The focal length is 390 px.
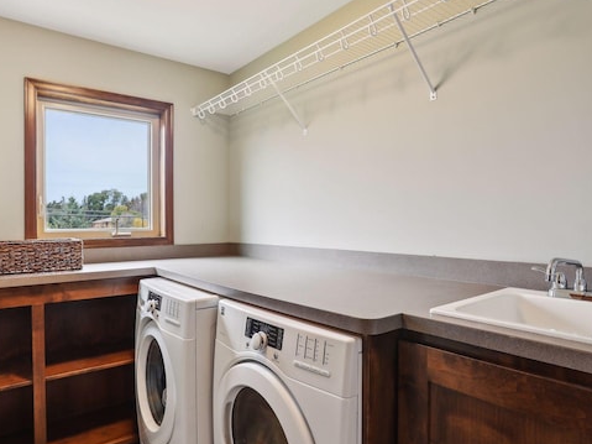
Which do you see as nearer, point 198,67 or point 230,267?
point 230,267

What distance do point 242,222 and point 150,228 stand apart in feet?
2.07

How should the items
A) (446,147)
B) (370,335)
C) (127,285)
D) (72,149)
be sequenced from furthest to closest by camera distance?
1. (72,149)
2. (127,285)
3. (446,147)
4. (370,335)

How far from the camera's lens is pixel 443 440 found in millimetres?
963

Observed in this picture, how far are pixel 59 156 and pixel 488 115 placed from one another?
226 cm

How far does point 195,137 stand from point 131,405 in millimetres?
1774

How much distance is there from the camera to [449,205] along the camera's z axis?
1.62 meters

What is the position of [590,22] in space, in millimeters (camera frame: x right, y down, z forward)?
(899, -609, 1252)

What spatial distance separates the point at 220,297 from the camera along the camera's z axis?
4.91ft

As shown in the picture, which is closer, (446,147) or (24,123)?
(446,147)

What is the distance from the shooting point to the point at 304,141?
7.45ft

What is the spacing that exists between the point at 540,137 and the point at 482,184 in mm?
242

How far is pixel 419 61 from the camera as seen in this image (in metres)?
1.65

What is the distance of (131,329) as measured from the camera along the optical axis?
2348 millimetres

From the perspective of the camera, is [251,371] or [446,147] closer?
[251,371]

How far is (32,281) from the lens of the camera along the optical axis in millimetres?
1675

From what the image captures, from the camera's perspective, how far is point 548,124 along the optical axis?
135 cm

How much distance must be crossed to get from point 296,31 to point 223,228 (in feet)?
4.59

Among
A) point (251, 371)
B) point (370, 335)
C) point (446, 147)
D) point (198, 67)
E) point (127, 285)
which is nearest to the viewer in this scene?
point (370, 335)

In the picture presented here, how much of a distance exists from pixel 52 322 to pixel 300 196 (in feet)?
5.18

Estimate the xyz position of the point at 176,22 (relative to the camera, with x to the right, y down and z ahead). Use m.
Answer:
(-0.66, -1.09, 2.13)

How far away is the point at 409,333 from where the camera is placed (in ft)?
3.48

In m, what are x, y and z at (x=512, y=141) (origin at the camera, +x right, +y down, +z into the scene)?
(0.76, -0.28, 1.43)
